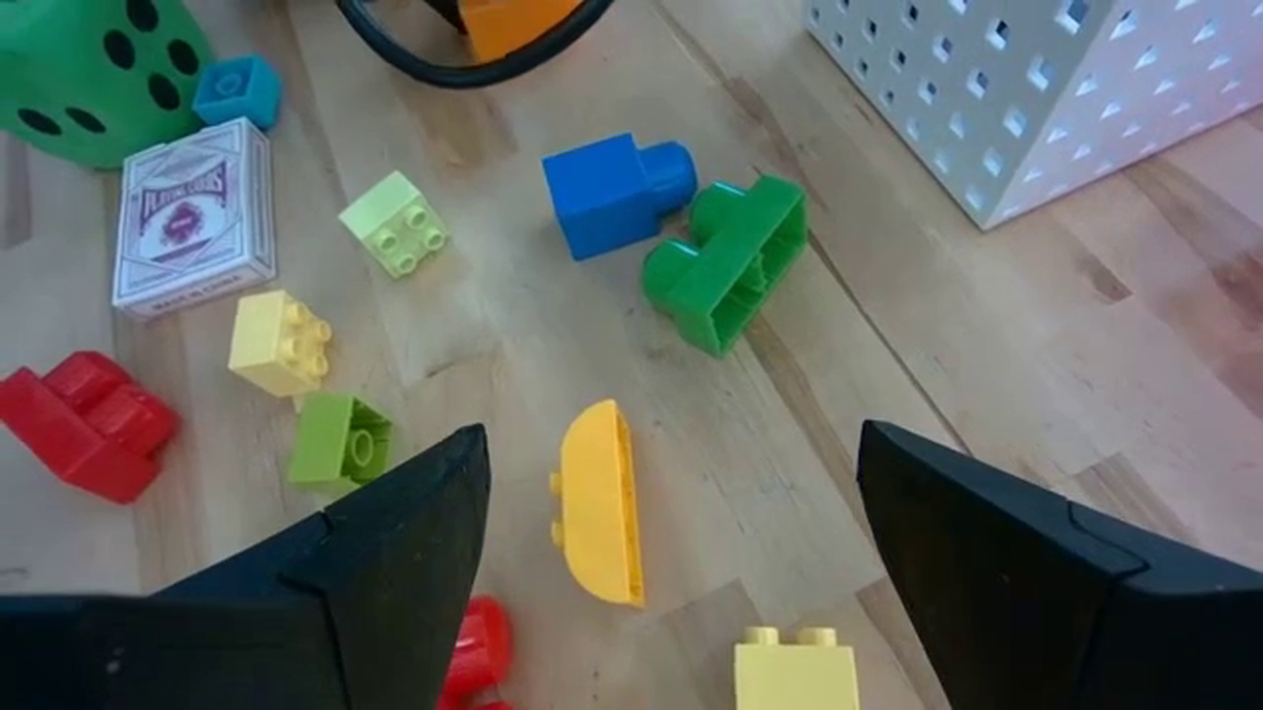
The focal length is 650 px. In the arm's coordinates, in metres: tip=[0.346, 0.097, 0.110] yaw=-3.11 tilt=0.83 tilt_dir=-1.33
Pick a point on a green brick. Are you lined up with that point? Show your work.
Green brick: at (713, 277)
Spot straight below the gripper: (742, 559)
Offset right in the picture ≈ -0.001 m
Offset up in the picture ≈ 0.090 m
Picture right, in the arm's axes = (cos(yaw), sin(yaw)) = (cos(-3.11), sin(-3.11)) = (-1.000, -0.032)
Picture up, in the arm's axes = (-sin(yaw), cos(yaw)) = (0.032, -1.000)
Move = offset right × picture right + offset up × picture up = -0.001 × (-1.000, -0.032) + 0.090 × (0.032, -1.000) = (0.004, -0.090) m
Goal = tip + move = (0.346, 0.097) + (0.004, -0.090) = (0.350, 0.007) m
Length of the move = √(0.004² + (-0.090)²) = 0.090 m
Lined up (within 0.02 m)? 0.090 ≥ 0.02, so no
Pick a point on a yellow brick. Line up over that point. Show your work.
Yellow brick: at (283, 336)
Spot straight below the gripper: (742, 559)
Offset right in the picture ≈ -0.168 m
Offset up in the picture ≈ 0.081 m
Picture right, in the arm's axes = (cos(yaw), sin(yaw)) = (cos(-3.11), sin(-3.11)) = (-1.000, -0.032)
Picture up, in the arm's axes = (-sin(yaw), cos(yaw)) = (0.032, -1.000)
Move = offset right × picture right + offset up × picture up = -0.168 × (-1.000, -0.032) + 0.081 × (0.032, -1.000) = (0.171, -0.076) m
Goal = tip + move = (0.346, 0.097) + (0.171, -0.076) = (0.517, 0.021) m
Length of the move = √(0.171² + (-0.076)²) = 0.187 m
Lined up before moving (within 0.02 m)? 0.187 ≥ 0.02, so no
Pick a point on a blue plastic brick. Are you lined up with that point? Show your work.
Blue plastic brick: at (620, 186)
Spot straight below the gripper: (742, 559)
Offset right in the picture ≈ -0.035 m
Offset up in the picture ≈ 0.135 m
Picture right, in the arm's axes = (cos(yaw), sin(yaw)) = (cos(-3.11), sin(-3.11)) = (-1.000, -0.032)
Picture up, in the arm's axes = (-sin(yaw), cos(yaw)) = (0.032, -1.000)
Move = offset right × picture right + offset up × picture up = -0.035 × (-1.000, -0.032) + 0.135 × (0.032, -1.000) = (0.039, -0.134) m
Goal = tip + move = (0.346, 0.097) + (0.039, -0.134) = (0.385, -0.037) m
Length of the move = √(0.039² + (-0.134)²) = 0.140 m
Lined up (within 0.02 m)? 0.140 ≥ 0.02, so no
